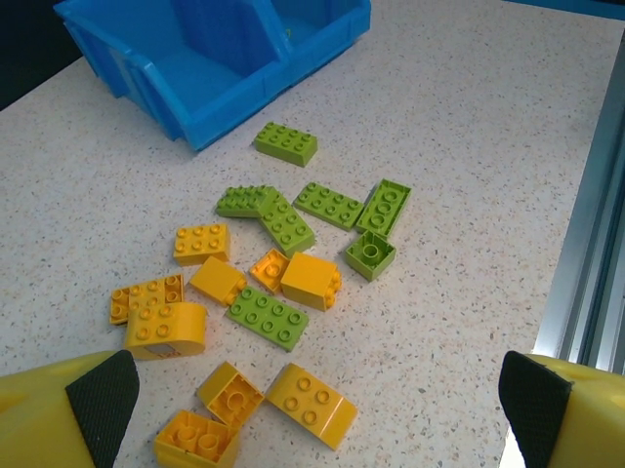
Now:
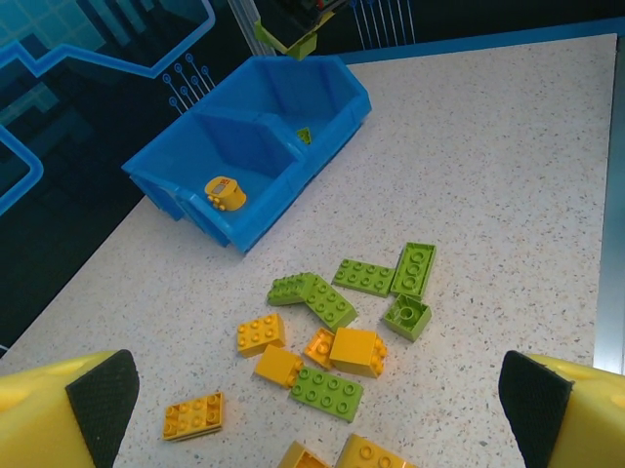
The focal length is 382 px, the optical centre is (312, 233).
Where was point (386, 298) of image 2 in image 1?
[348, 232]
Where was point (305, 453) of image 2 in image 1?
[237, 376]
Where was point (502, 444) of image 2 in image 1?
[439, 393]
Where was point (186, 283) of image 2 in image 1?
[119, 171]
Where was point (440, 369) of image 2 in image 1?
[393, 313]
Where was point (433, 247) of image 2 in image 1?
[408, 189]
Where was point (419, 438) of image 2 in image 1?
[359, 377]
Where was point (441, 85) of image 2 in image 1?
[446, 25]
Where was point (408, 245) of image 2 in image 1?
[383, 182]
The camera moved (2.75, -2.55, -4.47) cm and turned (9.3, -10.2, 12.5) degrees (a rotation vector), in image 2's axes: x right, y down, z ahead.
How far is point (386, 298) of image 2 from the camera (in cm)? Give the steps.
In image 1: (348, 232)
Lens distortion: small
Corrected for the turn = (348, 232) rotated by (-9.3, 10.2, -12.5) degrees = (425, 279)
Parallax in x = 425 - 386 = 39 px
Pixels from centre = 425 - 312 = 113 px
Depth = (focal length * move right - pixels from centre * move ahead) / parallax = (382 * 2.75 - 113 * (-4.47)) / 39 = (1050.5 - (-505.11)) / 39 = 1555.61 / 39 = 39.9 cm
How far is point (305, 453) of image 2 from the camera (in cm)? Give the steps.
In image 1: (237, 376)
Lens distortion: small
Corrected for the turn = (237, 376) rotated by (-9.3, 10.2, -12.5) degrees = (344, 456)
Parallax in x = 344 - 305 = 39 px
Pixels from centre = 344 - 312 = 32 px
Depth = (focal length * move right - pixels from centre * move ahead) / parallax = (382 * 2.75 - 32 * (-4.47)) / 39 = (1050.5 - (-143.04)) / 39 = 1193.54 / 39 = 30.6 cm
